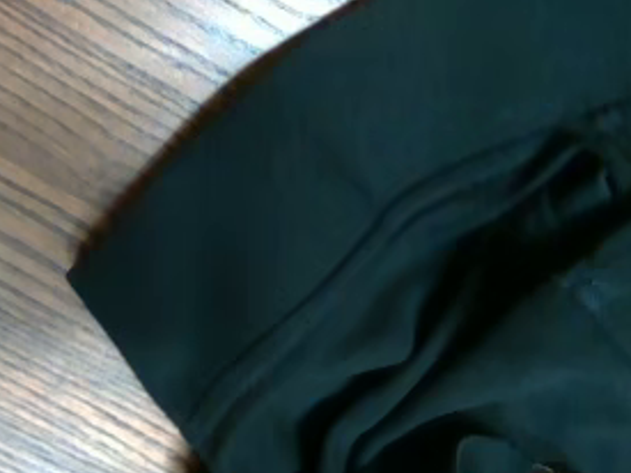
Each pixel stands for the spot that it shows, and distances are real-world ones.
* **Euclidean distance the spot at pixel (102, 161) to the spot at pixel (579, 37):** 135 millimeters
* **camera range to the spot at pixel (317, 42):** 208 millimeters
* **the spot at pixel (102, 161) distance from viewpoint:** 203 millimeters
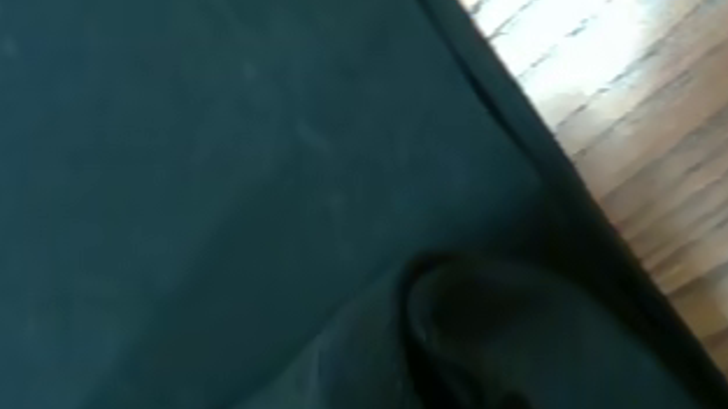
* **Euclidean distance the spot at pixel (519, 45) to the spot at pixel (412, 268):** 55 millimeters
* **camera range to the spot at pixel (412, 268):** 169 millimeters
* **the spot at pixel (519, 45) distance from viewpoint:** 149 millimeters
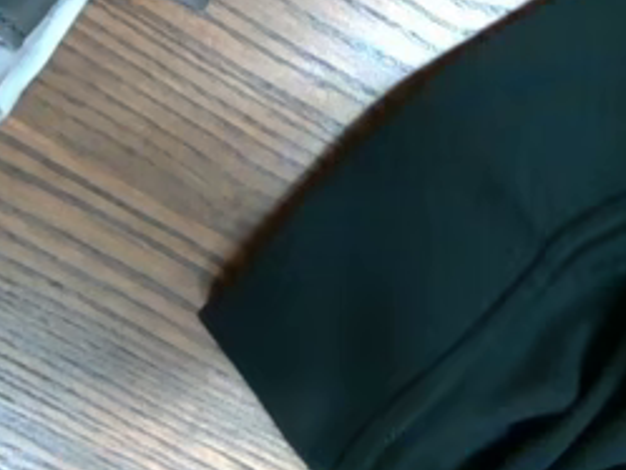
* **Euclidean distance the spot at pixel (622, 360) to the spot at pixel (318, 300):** 80 millimeters
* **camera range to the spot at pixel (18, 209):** 207 millimeters
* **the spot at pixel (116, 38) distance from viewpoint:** 200 millimeters
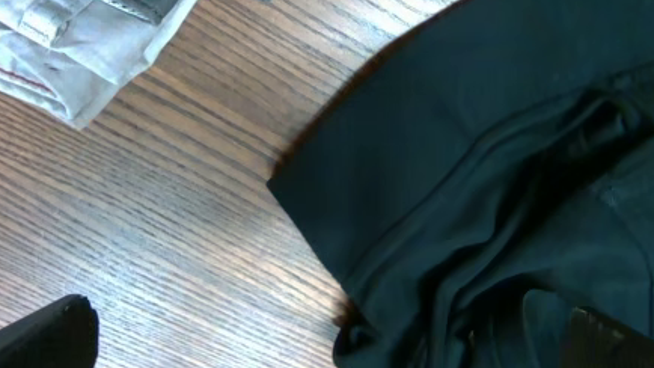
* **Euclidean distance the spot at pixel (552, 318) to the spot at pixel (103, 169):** 204 millimeters
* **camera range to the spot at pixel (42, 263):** 222 millimeters
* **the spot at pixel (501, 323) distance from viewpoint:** 209 millimeters
